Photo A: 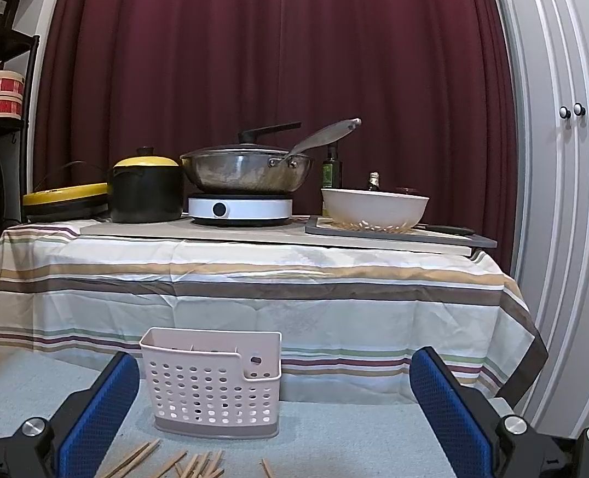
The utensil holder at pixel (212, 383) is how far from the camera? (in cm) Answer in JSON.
{"estimate_cm": 39.2}
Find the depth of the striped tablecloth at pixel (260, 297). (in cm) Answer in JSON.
{"estimate_cm": 58.5}
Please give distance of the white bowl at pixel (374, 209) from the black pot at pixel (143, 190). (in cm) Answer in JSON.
{"estimate_cm": 54.8}
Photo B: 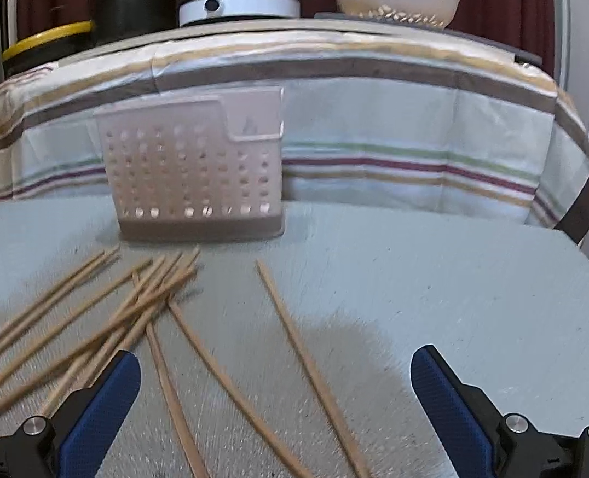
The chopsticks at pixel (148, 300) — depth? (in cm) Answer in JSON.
{"estimate_cm": 23.3}
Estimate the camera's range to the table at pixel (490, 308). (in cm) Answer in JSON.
{"estimate_cm": 24.7}
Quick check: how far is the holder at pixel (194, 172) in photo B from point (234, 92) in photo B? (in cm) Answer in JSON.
{"estimate_cm": 9.9}
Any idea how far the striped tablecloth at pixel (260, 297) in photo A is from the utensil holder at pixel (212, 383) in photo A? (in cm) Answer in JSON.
{"estimate_cm": 21.3}
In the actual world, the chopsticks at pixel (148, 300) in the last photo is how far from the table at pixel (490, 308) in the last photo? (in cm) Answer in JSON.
{"estimate_cm": 27.9}
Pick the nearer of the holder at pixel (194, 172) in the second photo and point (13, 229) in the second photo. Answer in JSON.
{"estimate": "holder at pixel (194, 172) in the second photo"}
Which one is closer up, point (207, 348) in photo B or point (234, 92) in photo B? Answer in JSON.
{"estimate": "point (207, 348) in photo B"}
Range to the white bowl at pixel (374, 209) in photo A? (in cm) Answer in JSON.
{"estimate_cm": 63.2}
